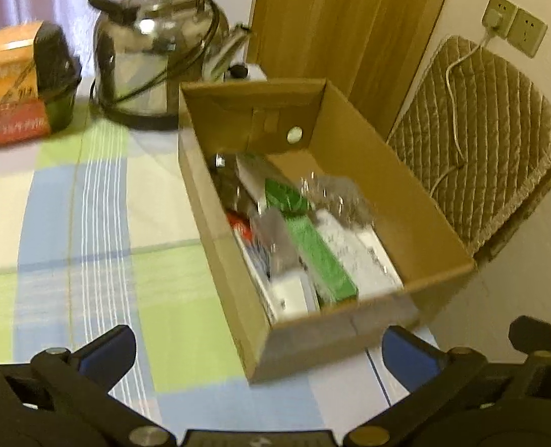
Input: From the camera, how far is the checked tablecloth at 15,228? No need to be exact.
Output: About 0.40 metres.
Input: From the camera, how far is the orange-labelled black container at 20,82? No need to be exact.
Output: About 0.41 metres.
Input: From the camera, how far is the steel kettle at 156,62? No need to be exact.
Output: About 0.49 metres.
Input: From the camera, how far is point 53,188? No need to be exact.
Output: About 0.45 metres.
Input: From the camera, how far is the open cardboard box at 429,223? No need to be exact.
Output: About 0.37 metres.
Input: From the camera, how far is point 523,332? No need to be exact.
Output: About 0.16 metres.
